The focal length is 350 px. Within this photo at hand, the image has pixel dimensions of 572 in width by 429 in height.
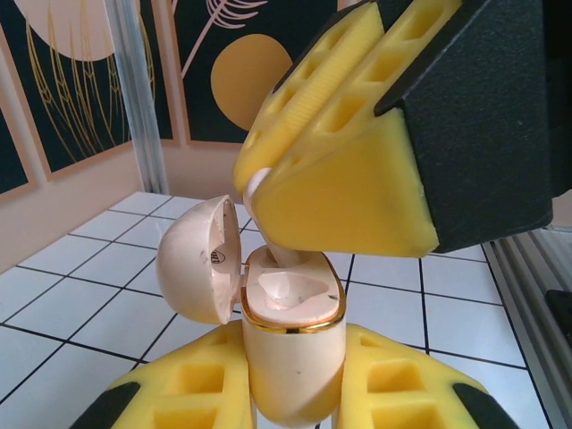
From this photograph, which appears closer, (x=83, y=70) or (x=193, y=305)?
(x=193, y=305)

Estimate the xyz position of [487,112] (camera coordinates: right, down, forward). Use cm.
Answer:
(3.7, -1.9, 6.4)

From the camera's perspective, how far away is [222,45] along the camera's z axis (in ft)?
2.18

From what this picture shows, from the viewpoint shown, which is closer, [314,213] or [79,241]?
[314,213]

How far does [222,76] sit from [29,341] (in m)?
0.54

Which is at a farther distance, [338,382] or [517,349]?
[517,349]

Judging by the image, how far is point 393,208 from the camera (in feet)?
0.23

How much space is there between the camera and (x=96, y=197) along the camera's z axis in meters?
0.69

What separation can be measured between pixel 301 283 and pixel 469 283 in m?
0.49

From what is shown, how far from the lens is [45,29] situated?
21.57 inches

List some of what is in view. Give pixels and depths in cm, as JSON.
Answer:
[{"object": "charging case", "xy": [291, 353], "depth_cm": 6.5}, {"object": "lid", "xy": [198, 260], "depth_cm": 6.4}]

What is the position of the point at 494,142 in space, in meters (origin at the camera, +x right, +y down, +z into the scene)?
(0.040, -0.014, 0.067)

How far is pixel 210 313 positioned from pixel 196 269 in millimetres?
11

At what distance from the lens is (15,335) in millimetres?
414

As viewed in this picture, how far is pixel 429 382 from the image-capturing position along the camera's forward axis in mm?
63

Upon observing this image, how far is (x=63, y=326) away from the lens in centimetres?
42.7

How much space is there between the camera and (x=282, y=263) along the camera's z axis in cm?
8.7

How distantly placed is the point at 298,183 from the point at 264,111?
43 millimetres
